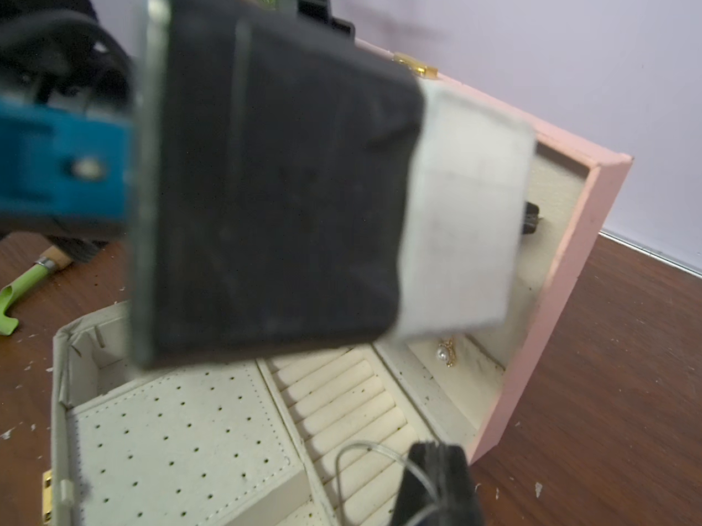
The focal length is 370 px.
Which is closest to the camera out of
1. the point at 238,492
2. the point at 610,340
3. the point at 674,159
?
the point at 238,492

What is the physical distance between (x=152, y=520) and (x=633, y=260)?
53.9cm

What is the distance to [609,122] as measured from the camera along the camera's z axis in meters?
0.429

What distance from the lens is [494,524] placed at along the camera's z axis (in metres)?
0.254

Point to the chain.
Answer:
(365, 445)

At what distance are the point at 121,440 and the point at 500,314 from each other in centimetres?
25.8

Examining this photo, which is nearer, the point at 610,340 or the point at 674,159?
the point at 610,340

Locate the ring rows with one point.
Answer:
(342,397)

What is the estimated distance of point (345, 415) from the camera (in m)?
0.250

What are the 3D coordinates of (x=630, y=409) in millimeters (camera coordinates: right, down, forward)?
(251, 124, 298)

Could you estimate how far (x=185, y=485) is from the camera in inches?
8.87

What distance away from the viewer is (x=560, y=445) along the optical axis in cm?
28.5

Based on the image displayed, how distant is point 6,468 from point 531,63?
660mm

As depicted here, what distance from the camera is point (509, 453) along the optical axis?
286 millimetres

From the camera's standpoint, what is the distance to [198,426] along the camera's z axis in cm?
24.9

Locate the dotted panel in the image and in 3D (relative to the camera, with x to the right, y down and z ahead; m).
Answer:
(175, 455), at (-0.095, 0.101, 0.238)

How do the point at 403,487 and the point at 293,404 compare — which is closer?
the point at 403,487

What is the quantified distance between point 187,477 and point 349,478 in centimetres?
8.7

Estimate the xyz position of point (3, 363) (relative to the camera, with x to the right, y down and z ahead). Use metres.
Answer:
(-0.302, 0.082, 0.404)

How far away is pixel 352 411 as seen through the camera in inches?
9.87
